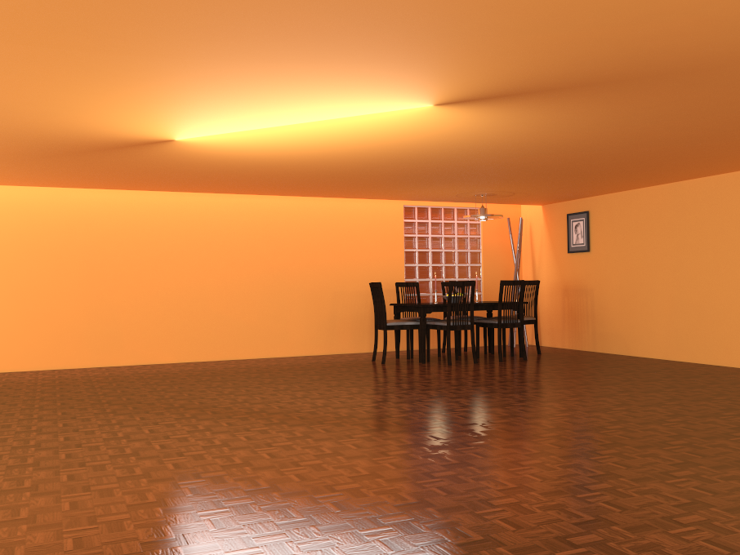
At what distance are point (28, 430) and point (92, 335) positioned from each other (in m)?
3.31

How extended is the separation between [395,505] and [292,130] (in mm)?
2578

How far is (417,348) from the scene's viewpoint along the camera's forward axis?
859 cm

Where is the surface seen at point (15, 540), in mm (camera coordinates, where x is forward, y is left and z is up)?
(2205, 1078, -802)

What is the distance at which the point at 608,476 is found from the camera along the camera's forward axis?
285 cm

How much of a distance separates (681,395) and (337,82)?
317 cm

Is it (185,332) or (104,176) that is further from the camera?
(185,332)

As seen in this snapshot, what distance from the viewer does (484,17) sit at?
2584 mm

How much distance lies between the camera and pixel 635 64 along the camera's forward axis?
3.18m

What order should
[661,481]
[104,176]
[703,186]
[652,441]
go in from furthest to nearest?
[703,186] → [104,176] → [652,441] → [661,481]

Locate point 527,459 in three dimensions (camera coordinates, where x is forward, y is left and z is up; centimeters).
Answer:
(314, -68, -79)

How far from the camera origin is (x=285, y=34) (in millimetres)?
2725

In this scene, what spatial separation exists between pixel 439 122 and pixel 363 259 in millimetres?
4166

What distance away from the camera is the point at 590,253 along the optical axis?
805 centimetres

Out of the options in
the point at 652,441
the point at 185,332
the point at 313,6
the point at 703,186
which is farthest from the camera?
the point at 185,332

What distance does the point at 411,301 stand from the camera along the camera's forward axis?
7.99m

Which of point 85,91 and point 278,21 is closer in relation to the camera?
point 278,21

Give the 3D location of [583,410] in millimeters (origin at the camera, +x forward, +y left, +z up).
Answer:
(4318, -1268, -793)

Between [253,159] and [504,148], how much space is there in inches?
72.0

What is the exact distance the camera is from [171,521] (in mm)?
2372

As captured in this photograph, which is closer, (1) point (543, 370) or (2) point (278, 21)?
(2) point (278, 21)

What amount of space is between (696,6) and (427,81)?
1222mm

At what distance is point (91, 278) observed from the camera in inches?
281
